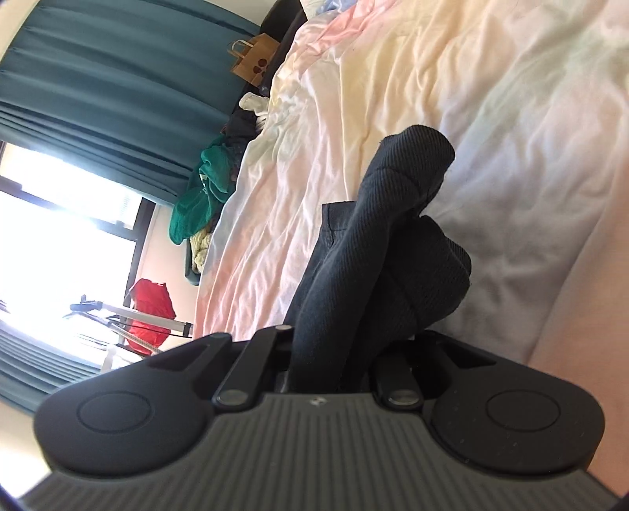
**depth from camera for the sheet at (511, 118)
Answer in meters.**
0.17

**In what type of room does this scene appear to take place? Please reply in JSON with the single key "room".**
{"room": "bedroom"}

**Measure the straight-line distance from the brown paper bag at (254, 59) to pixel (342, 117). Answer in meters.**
1.33

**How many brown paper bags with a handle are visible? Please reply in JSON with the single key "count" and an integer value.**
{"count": 1}

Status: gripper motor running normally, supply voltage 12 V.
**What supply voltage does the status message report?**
12 V

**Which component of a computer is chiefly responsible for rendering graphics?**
The graphics processing unit (GPU)

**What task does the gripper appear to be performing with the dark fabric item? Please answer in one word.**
Folding

